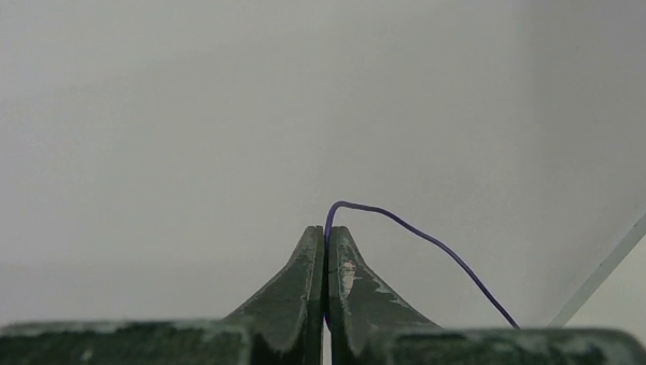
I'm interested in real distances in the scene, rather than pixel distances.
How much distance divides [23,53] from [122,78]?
0.08 meters

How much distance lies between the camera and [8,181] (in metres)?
0.42

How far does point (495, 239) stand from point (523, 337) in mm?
611

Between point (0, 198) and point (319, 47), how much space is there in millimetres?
332

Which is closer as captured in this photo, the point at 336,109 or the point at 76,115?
the point at 76,115

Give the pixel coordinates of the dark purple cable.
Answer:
[453, 255]

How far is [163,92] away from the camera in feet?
1.46

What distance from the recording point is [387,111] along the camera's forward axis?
0.52 meters

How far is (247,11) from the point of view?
1.480ft

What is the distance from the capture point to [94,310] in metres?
0.47

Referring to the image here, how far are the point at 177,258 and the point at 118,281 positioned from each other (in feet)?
0.20

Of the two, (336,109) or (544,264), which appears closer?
(336,109)

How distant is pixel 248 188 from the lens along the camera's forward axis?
493 millimetres

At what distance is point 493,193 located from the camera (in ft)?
1.92

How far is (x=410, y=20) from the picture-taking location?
50.1 centimetres

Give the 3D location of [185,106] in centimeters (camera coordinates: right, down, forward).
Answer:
(-13.3, -7.5, 45.5)

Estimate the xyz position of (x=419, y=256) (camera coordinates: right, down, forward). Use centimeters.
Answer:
(12.0, 9.2, 57.5)

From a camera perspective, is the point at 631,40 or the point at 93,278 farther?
the point at 631,40
